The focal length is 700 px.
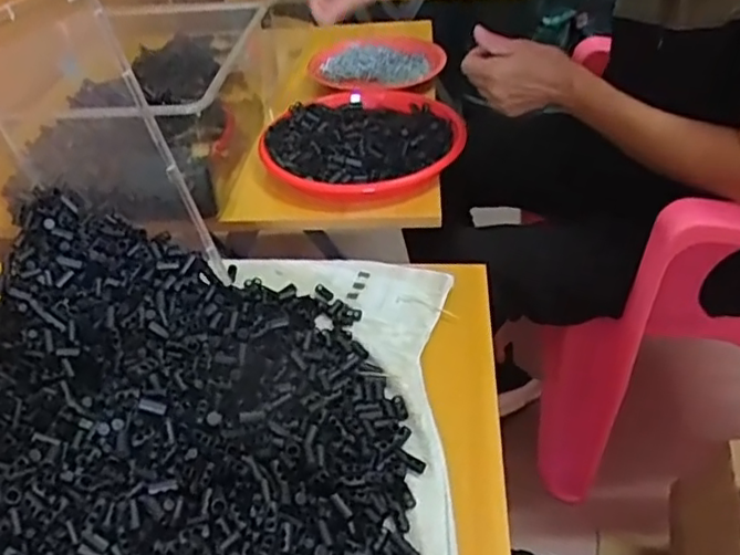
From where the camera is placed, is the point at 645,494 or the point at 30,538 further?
the point at 645,494

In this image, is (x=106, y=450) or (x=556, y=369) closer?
(x=106, y=450)

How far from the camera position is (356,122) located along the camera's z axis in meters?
0.85

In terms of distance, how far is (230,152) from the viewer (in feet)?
2.87

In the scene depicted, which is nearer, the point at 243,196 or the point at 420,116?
the point at 243,196

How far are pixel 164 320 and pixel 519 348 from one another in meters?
0.71

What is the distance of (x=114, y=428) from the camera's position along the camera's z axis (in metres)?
0.46

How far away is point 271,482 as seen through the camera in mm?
462

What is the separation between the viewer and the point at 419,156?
784 millimetres

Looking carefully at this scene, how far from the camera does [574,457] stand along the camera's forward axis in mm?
998

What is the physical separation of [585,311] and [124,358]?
21.15 inches

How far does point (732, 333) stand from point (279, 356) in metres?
0.61

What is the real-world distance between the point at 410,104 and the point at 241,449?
0.56 m

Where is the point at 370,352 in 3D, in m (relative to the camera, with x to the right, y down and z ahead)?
(0.000, 0.062, 0.580)

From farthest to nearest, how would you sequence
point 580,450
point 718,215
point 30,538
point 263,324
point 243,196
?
point 580,450, point 243,196, point 718,215, point 263,324, point 30,538

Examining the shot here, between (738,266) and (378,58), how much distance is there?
0.56m

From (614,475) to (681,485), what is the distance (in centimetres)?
15.4

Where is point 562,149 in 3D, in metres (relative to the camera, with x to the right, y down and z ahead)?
(0.239, -0.159, 0.875)

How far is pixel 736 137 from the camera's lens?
706 millimetres

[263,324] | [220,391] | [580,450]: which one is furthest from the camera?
[580,450]

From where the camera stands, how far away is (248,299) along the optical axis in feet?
1.91

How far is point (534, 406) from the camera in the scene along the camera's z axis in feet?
3.48

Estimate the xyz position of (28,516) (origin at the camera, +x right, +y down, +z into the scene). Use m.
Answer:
(-0.209, 0.146, 0.417)
